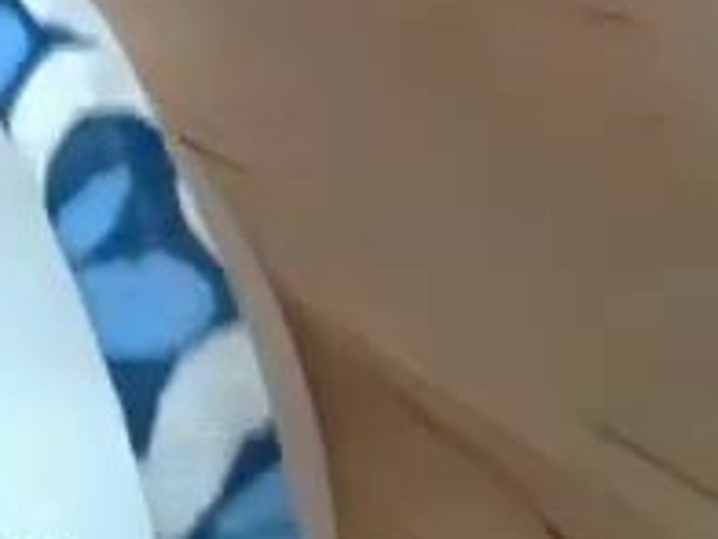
Does the spot at pixel (217, 75) appear deeper in the image than the spot at pixel (470, 218)? Write 1 for yes and 0 for no.
1
The spot at pixel (635, 218) nearer to the lens than the spot at pixel (401, 419)? Write 1 for yes and 0 for no.
1
Distance of the spot at pixel (595, 240) from the lens? Answer in centimetres.
11.0 centimetres
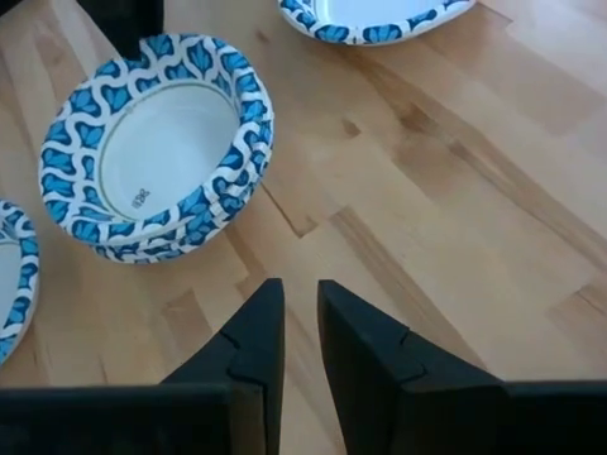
Does the spot at pixel (254, 33) appear deeper in the image than the spot at pixel (395, 173)? Write 1 for yes and 0 for no.
1
The spot at pixel (467, 255) nearer to the lens than the spot at pixel (75, 305)? Write 1 for yes and 0 for no.
1
Distance of the spot at pixel (251, 97) from the lens? Answer in centimetres.
26.2 centimetres
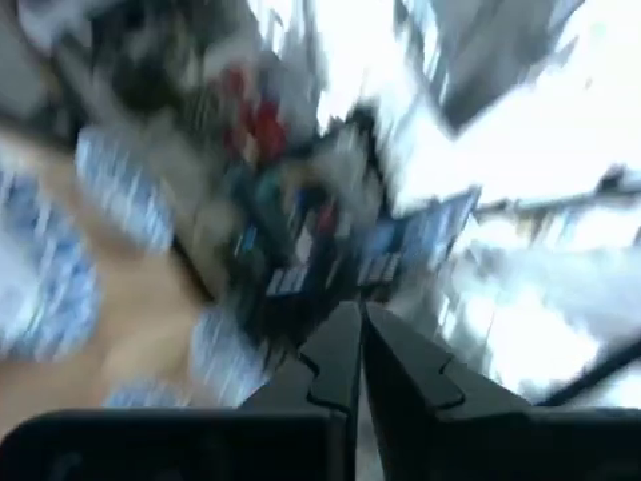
Does the spot at pixel (423, 352) appear deeper in the image than the spot at pixel (609, 457)? Write 1 for yes and 0 for no.
1
The spot at pixel (314, 372) nearer to the lens than the spot at pixel (74, 307)? Write 1 for yes and 0 for no.
1
Distance of the spot at pixel (11, 194) from the lens? Answer in centimetres.
44.0 centimetres
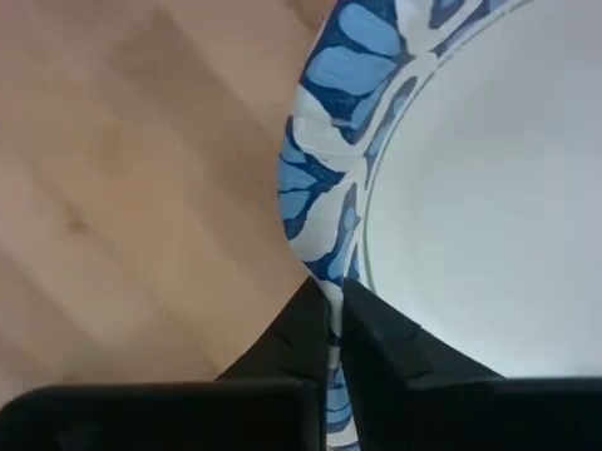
Does the spot at pixel (310, 19) appear deeper in the image than the spot at pixel (264, 277)? Write 1 for yes and 0 for no.
0
The spot at pixel (434, 59) nearer to the lens than the spot at pixel (141, 44)? Write 1 for yes and 0 for no.
1
Distance of the spot at pixel (152, 376) from the lens? Answer in centimetres.
19.9 centimetres
